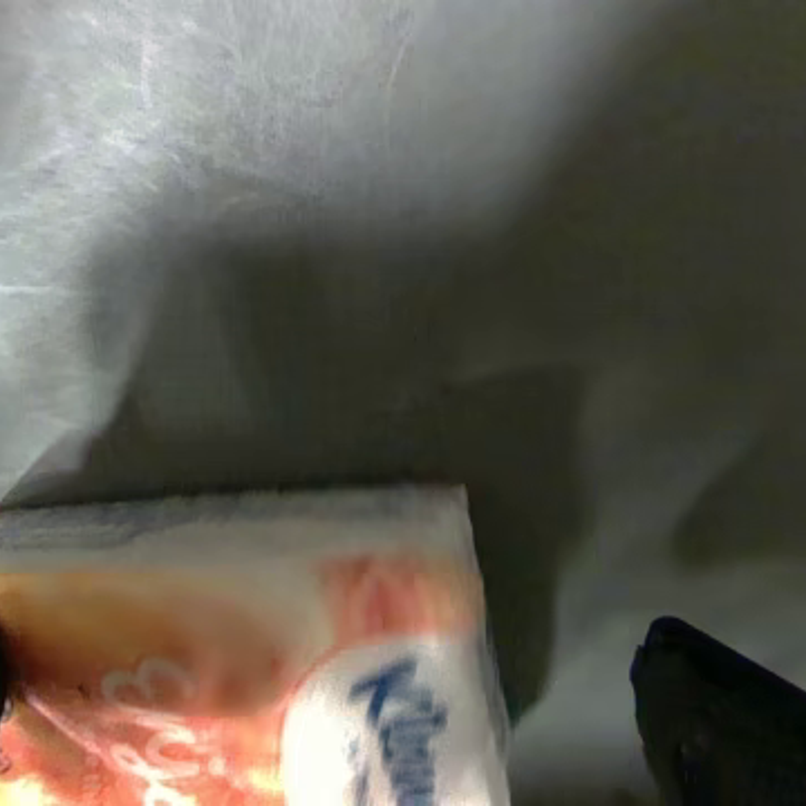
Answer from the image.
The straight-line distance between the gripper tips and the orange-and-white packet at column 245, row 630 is 1.5 cm.
